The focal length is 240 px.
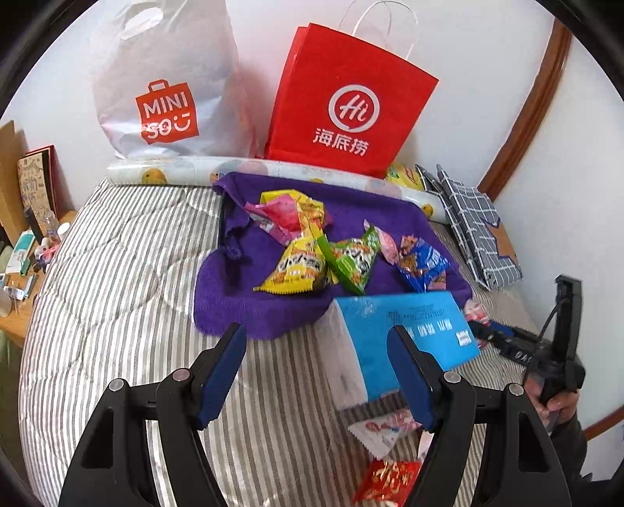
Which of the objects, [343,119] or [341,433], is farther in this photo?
[343,119]

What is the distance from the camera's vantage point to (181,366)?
0.166 meters

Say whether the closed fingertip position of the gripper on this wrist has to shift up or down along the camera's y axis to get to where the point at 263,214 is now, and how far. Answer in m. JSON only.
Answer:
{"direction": "up", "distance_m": 0.087}

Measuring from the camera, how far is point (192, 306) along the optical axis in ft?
0.672

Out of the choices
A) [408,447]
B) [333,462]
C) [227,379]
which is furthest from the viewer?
[408,447]

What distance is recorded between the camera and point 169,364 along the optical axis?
16.2 centimetres

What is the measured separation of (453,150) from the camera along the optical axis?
0.539 meters

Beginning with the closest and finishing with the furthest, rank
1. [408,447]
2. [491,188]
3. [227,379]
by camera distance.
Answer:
[227,379], [408,447], [491,188]

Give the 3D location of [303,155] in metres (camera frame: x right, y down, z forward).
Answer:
(-0.023, -0.188, 0.379)

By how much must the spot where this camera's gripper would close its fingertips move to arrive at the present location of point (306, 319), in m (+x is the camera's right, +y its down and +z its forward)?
(-0.009, 0.014, 0.084)

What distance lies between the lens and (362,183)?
0.381m

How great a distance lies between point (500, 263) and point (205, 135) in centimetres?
62.5

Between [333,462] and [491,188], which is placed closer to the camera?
[333,462]

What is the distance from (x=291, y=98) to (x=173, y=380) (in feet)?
1.215

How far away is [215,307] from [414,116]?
1.353 feet

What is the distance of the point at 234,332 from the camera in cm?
10.0

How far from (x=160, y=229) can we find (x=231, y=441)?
244 mm

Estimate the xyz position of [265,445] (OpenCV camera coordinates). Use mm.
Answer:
(-40, 140, 144)

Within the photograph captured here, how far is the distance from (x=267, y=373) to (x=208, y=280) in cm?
9.4

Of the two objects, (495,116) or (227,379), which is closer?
(227,379)

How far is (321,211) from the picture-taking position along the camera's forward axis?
0.269 m

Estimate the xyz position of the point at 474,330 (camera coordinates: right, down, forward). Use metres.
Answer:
(0.198, 0.082, 0.246)

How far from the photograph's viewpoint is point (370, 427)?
156mm

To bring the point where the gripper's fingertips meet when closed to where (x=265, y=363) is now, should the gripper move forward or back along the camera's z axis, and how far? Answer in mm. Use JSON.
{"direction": "forward", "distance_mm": 64}

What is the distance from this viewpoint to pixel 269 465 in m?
0.134

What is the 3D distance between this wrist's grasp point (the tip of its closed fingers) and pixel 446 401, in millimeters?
82

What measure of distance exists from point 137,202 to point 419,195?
495mm
